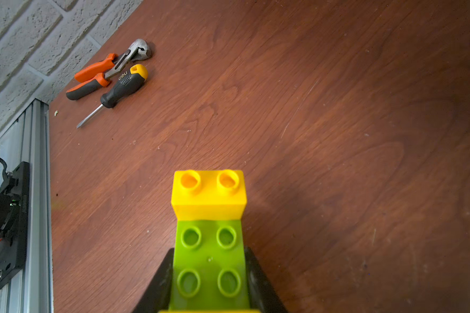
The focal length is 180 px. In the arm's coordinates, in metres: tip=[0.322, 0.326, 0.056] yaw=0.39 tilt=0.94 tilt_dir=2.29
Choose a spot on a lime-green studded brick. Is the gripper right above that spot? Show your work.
Lime-green studded brick: pixel (208, 272)
Where the gripper would land: (213, 259)
Offset right in the picture ≈ 0.006 m (as if seen from straight overhead; perspective puts the point's pixel left of the landing spot)
Offset up in the picture ≈ -0.004 m
Picture right, in the arm's axes = (cos(yaw), sin(yaw)) = (cos(0.39), sin(0.39)) = (0.925, 0.380)
Picture up, in the arm's axes = (-sin(yaw), cos(yaw)) = (-0.380, 0.925)
Move = offset right × picture right + offset up × picture up = 0.006 × (0.925, 0.380) + (-0.004) × (-0.380, 0.925) = (0.007, -0.001) m
Target = tip + move = (0.322, 0.326) + (0.007, -0.001) = (0.329, 0.325) m
Length of the move = √(0.007² + (-0.001)²) = 0.007 m
Lined up (within 0.02 m)? 0.007 < 0.02, so yes
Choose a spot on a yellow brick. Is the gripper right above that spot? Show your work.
Yellow brick: pixel (208, 193)
Where the gripper would land: (213, 259)
Offset right in the picture ≈ 0.009 m (as if seen from straight overhead; perspective puts the point's pixel left of the landing spot)
Offset up in the picture ≈ 0.027 m
Picture right, in the arm's axes = (cos(yaw), sin(yaw)) = (cos(0.39), sin(0.39)) = (0.925, 0.380)
Picture up, in the arm's axes = (-sin(yaw), cos(yaw)) = (-0.380, 0.925)
Move = offset right × picture right + offset up × picture up = 0.009 × (0.925, 0.380) + 0.027 × (-0.380, 0.925) = (-0.002, 0.028) m
Target = tip + move = (0.322, 0.326) + (-0.002, 0.028) = (0.320, 0.354) m
Length of the move = √((-0.002)² + 0.028²) = 0.028 m
Lined up (within 0.02 m)? 0.028 ≥ 0.02, so no
